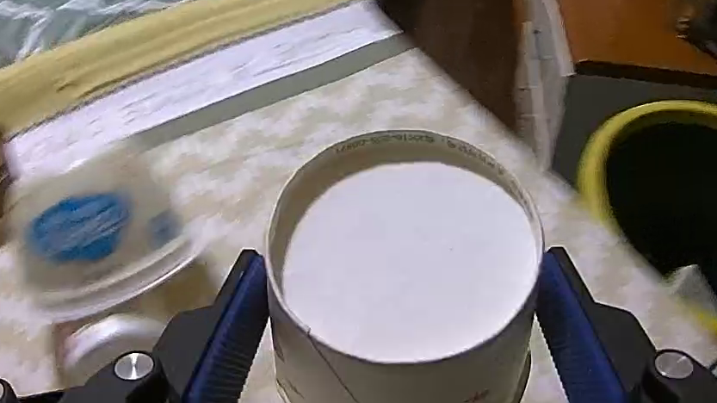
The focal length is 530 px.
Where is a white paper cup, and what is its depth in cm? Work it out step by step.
Position in the image: (402, 243)
Edge pixels: (268, 281), (532, 313)
Span in the image = sqrt((532 - 268)**2 + (313 - 281)**2) = 266 px
Physical span ~ 4.9 cm
Distance from the camera = focal length * physical span / span in the image = 530 * 4.9 / 266 = 9.8 cm
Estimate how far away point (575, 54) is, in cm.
71.3
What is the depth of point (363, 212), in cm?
10.6
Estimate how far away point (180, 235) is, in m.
0.20
